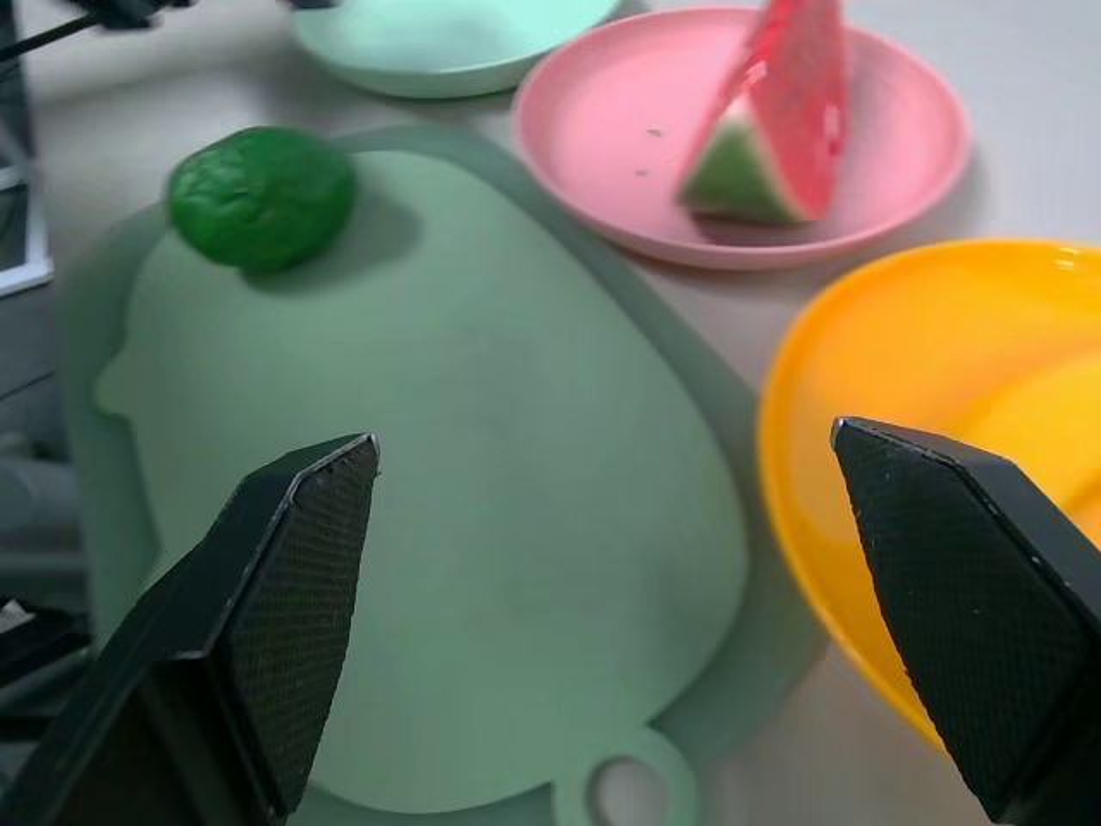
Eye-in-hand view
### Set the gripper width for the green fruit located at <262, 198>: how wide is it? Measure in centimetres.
That'd be about 6.8 centimetres.

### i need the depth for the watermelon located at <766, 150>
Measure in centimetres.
Roughly 22.7 centimetres from the viewpoint.

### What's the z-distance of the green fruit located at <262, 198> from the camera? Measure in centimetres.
Depth: 24.9 centimetres.

